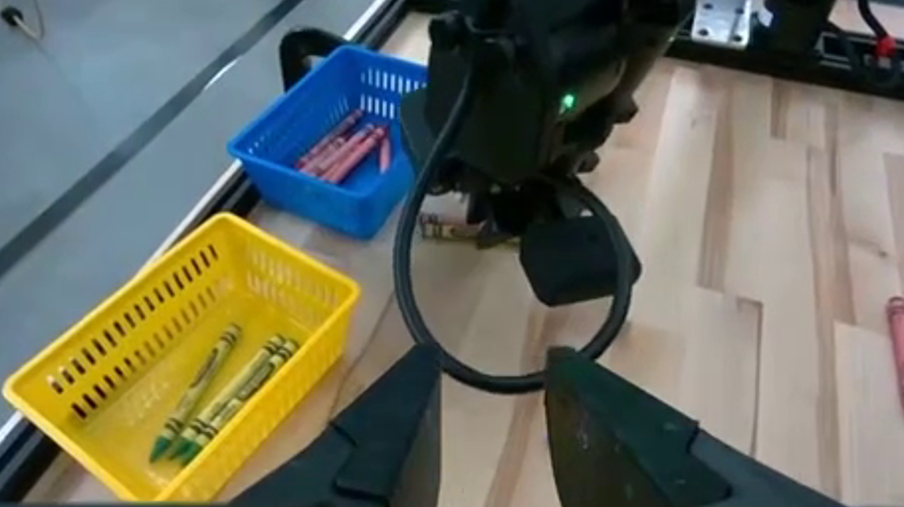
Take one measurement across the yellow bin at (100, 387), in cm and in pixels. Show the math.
Actual size ≈ 11.5 cm
Opposite edges: (122, 288), (275, 426)
Apparent size = sqrt((275 - 122)^2 + (426 - 288)^2) = 206 px
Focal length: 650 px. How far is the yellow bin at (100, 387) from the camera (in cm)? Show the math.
Distance = focal length * actual size / apparent size = 650 * 11.5 / 206 = 36.3 cm
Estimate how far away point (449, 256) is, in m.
0.446
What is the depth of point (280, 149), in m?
0.479
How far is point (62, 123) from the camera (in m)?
1.937
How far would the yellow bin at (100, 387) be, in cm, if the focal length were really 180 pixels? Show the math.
Distance = focal length * actual size / apparent size = 180 * 11.5 / 206 = 10.0 cm
